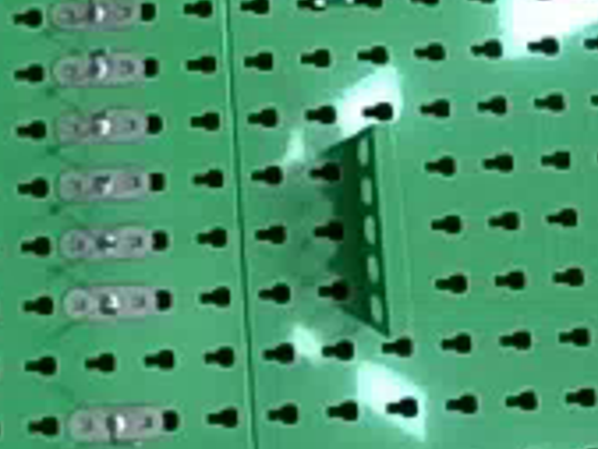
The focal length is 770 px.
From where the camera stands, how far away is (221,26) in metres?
0.654

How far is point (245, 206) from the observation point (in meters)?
0.657

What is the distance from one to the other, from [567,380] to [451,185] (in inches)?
7.34

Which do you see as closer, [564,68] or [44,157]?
[44,157]

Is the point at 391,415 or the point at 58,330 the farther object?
the point at 391,415

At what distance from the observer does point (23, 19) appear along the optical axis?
2.083 feet

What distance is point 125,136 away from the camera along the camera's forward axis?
2.085ft

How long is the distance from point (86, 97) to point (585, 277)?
448 mm

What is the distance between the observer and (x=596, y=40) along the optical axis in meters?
0.726

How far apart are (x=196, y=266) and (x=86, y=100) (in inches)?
6.71

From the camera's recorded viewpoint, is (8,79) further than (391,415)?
No

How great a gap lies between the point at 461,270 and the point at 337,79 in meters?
0.192

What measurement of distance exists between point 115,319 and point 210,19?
0.270m

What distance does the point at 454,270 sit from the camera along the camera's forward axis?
69.0cm

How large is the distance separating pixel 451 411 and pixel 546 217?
18.4 cm

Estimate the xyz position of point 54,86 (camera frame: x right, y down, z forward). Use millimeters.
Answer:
(-208, -118, 626)

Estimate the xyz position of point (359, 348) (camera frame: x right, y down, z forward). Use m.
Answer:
(0.046, 0.102, 0.673)

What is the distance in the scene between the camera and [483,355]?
2.277 ft

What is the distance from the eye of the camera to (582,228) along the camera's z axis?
2.333 ft

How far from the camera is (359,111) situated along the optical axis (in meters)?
0.676

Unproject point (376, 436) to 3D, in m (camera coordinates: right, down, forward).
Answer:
(0.059, 0.174, 0.676)
